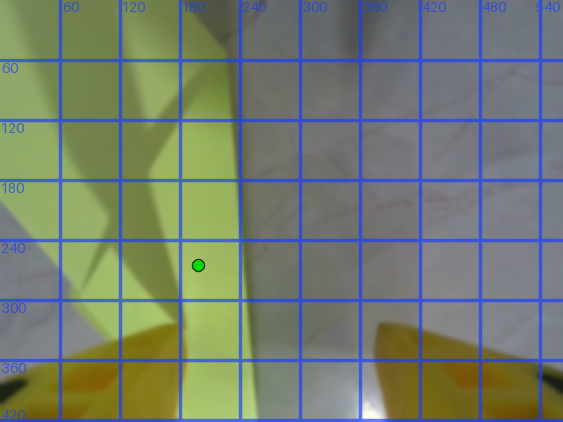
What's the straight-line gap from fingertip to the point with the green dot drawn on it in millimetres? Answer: around 46 millimetres
